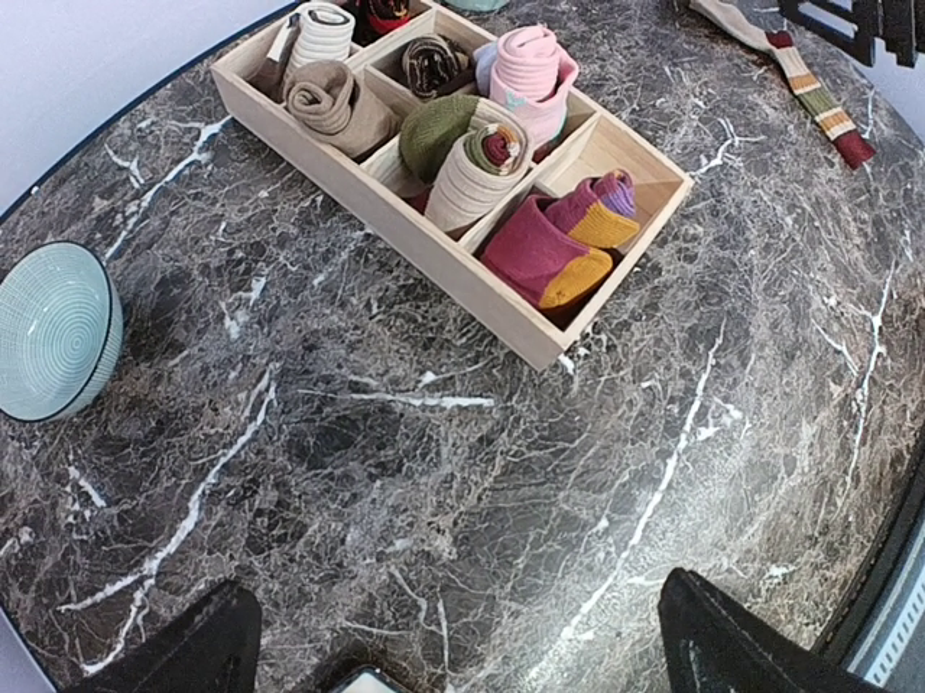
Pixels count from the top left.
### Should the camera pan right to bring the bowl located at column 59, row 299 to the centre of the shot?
no

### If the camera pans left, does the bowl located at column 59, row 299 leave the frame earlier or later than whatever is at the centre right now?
later

